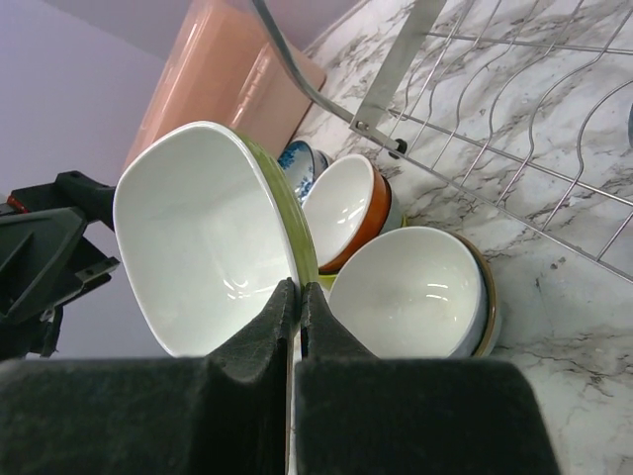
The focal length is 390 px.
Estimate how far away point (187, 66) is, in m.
0.563
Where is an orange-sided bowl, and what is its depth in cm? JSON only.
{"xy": [346, 208], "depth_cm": 40.5}
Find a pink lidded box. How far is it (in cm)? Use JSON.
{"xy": [227, 79], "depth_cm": 58.4}
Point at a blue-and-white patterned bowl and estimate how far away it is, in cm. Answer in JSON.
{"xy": [297, 158], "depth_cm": 49.9}
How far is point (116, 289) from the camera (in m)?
0.784
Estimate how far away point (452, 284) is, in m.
0.285
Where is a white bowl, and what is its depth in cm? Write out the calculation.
Position in the image: (410, 295)
Edge pixels: (330, 291), (495, 291)
Size in the image = 495 - 330 = 165 px
True size ≈ 12.1 cm
Depth = focal length × true size / size in the image = 390 × 12.1 / 165 = 28.6 cm
